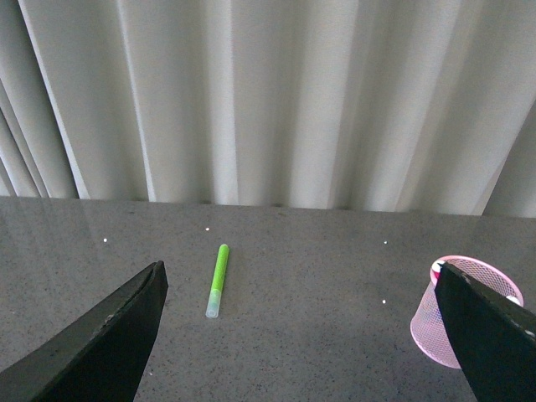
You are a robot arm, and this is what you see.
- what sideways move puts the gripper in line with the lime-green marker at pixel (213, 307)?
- Left by 7.9 cm
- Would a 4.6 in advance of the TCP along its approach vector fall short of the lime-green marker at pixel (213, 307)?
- Yes
